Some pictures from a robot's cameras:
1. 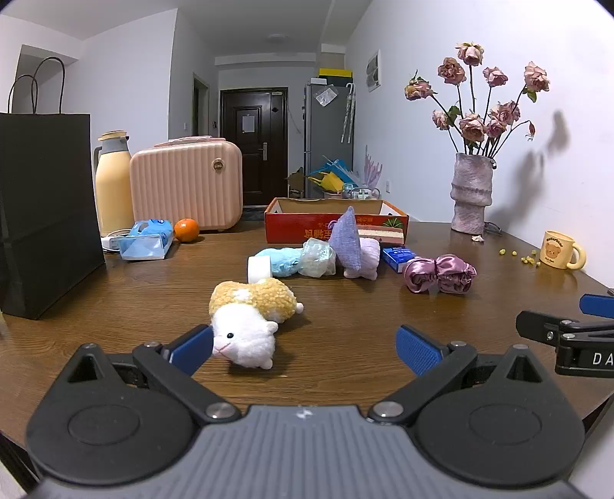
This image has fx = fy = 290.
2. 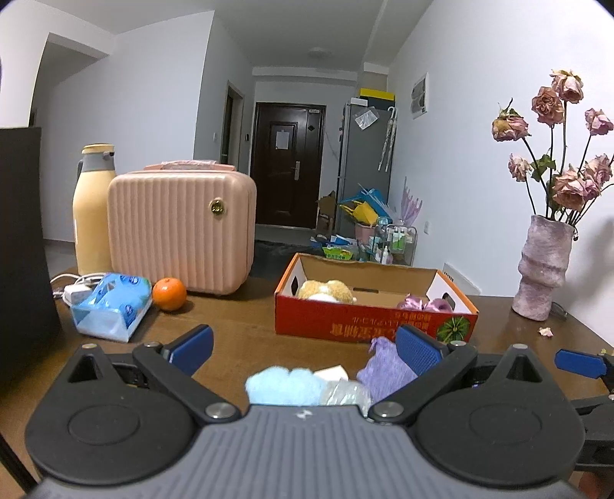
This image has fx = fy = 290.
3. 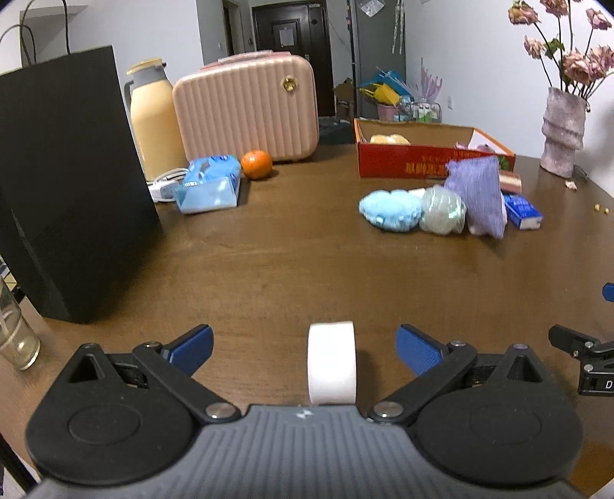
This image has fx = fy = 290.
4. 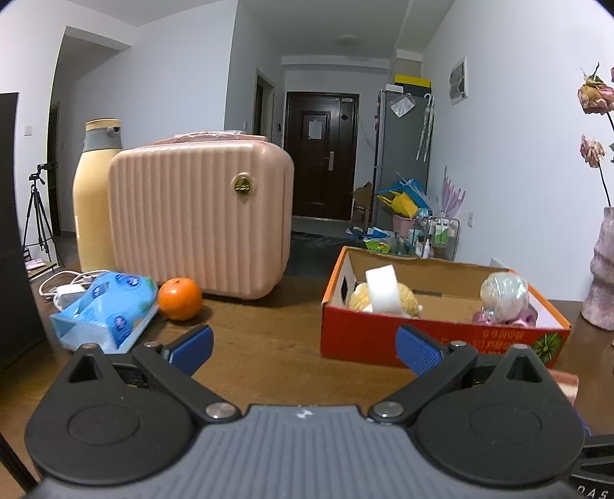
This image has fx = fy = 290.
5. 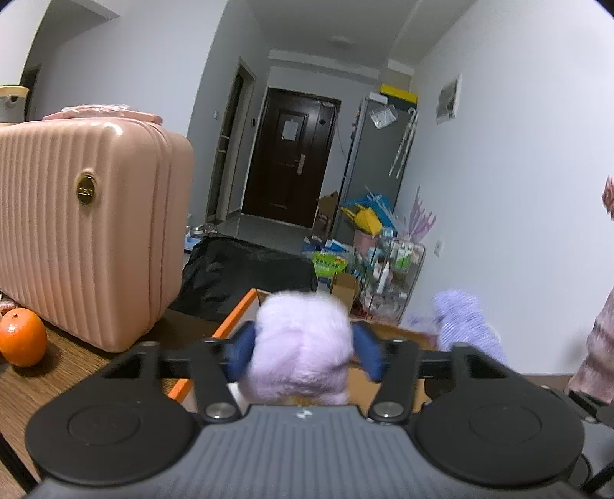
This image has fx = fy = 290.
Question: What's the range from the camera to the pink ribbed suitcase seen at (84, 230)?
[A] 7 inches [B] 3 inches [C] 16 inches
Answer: A

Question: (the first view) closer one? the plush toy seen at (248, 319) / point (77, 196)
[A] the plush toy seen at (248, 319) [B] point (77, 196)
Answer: A

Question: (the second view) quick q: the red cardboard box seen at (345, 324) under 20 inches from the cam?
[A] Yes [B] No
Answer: A

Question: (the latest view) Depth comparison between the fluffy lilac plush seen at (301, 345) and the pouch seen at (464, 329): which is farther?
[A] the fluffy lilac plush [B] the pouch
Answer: B

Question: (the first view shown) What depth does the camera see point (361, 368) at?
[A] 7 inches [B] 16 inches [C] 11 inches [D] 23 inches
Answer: C

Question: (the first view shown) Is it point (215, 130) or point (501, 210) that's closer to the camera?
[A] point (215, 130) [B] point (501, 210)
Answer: B

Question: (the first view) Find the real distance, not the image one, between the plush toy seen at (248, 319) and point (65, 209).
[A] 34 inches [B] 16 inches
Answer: B

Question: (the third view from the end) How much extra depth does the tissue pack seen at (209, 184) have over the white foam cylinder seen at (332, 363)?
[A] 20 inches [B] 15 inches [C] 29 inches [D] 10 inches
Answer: D

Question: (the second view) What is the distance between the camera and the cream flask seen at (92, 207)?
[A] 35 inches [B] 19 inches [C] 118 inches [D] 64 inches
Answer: B

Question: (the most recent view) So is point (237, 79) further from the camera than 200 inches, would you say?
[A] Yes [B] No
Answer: B

